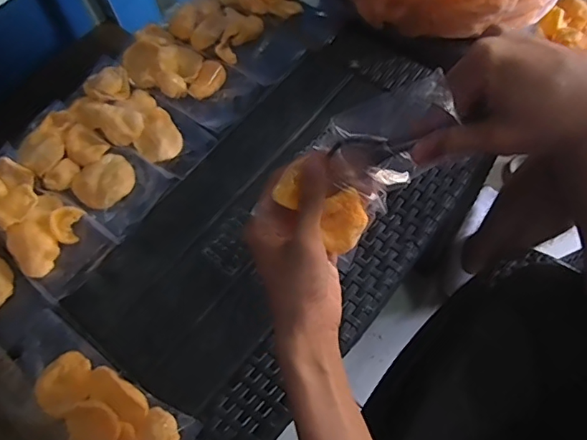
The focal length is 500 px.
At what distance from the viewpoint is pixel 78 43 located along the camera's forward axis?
3.397 ft

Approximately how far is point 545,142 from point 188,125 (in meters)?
0.397

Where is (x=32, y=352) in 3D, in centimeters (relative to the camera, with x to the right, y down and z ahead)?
(-25.0, 12.7, 48.3)

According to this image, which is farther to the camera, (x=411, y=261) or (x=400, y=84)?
(x=400, y=84)

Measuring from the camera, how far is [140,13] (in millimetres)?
983

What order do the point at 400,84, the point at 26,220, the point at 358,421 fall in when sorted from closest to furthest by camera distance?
the point at 358,421
the point at 26,220
the point at 400,84

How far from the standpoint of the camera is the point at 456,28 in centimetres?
57.5

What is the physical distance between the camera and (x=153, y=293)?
517 mm

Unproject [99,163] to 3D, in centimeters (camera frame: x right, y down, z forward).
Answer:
(-22.0, -6.5, 57.1)

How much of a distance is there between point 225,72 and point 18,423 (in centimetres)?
43.2

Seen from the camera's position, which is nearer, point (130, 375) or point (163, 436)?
point (163, 436)

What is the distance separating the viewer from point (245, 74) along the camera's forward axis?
59.8 cm

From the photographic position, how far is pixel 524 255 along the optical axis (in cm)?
62.6

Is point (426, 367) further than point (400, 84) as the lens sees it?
No

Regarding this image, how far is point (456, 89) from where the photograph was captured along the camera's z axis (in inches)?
12.98

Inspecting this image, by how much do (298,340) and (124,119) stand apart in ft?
1.167

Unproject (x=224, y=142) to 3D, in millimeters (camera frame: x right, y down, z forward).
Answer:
(-79, -89, 578)

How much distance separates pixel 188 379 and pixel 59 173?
27.4 centimetres

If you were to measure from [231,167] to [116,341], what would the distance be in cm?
22.2

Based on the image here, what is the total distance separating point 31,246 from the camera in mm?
516

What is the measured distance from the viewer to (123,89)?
0.605m

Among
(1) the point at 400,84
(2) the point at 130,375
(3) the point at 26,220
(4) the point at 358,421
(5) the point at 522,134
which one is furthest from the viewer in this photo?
(1) the point at 400,84

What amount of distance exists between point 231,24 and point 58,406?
46.2 centimetres
